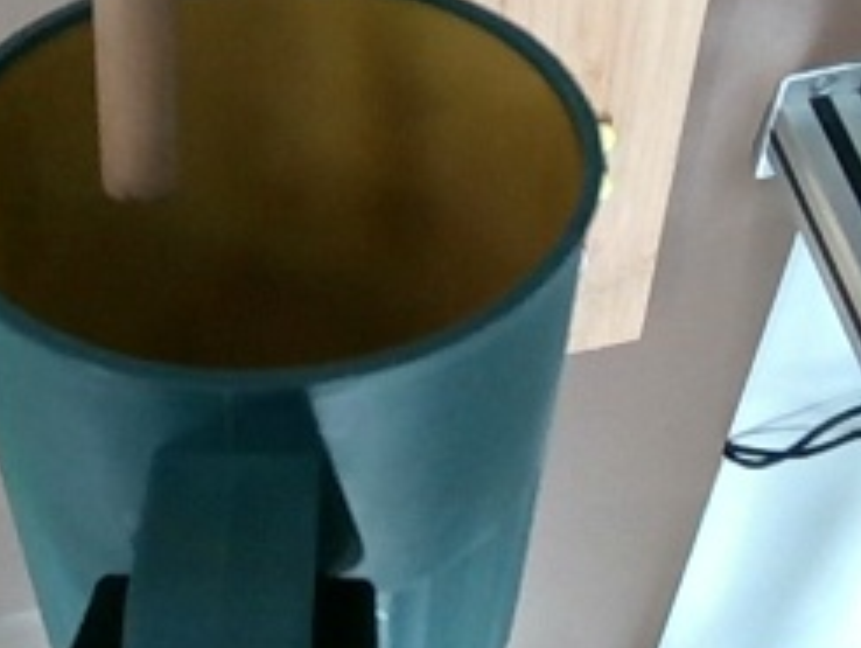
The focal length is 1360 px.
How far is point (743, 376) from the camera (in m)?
0.883
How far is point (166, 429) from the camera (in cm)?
13.7
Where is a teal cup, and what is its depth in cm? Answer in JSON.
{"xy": [271, 380], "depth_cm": 13.5}
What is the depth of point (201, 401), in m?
0.134
